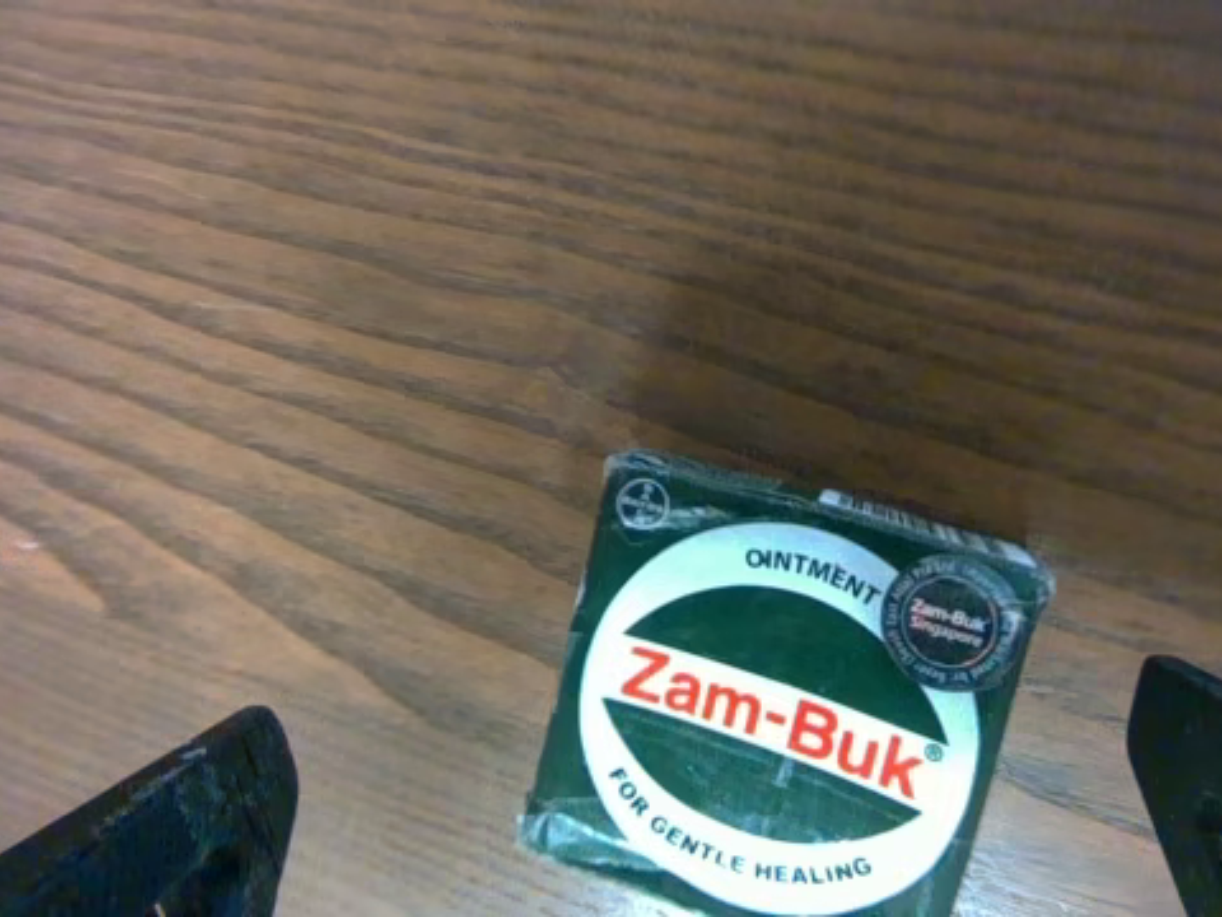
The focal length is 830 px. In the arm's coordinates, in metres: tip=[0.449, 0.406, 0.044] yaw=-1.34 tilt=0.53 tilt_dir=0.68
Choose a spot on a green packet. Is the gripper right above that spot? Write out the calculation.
Green packet: at (805, 622)
Spot straight below the gripper: (723, 707)
Gap right in the image ≈ 0.011 m
Gap up in the image ≈ 0.013 m
Image right, in the arm's axes = (cos(yaw), sin(yaw)) = (cos(-1.34), sin(-1.34)) = (0.229, -0.973)
Image up, in the arm's axes = (-sin(yaw), cos(yaw)) = (0.973, 0.229)
Move = gap right × image right + gap up × image up = 0.011 × (0.229, -0.973) + 0.013 × (0.973, 0.229) = (0.015, -0.008) m
Target = tip + move = (0.449, 0.406) + (0.015, -0.008) = (0.464, 0.398) m
Distance to move = √(0.015² + (-0.008)²) = 0.017 m
Lined up (within 0.02 m)? 0.017 < 0.02, so yes
